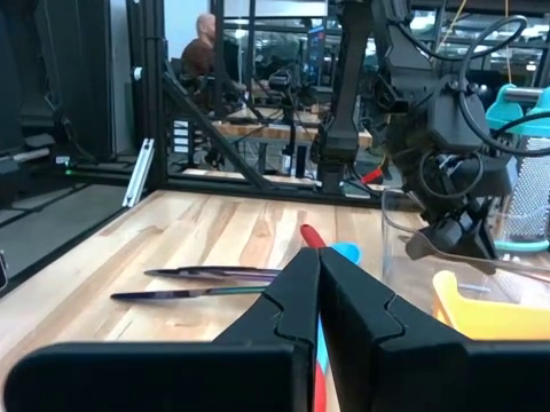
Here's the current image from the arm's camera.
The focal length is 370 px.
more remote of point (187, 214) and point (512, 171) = point (187, 214)
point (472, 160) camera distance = 406 millimetres
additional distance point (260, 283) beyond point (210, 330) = 74 millimetres
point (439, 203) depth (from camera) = 407 millimetres
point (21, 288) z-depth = 431 millimetres
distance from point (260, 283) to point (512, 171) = 322 millimetres
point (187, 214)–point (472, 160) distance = 463 millimetres
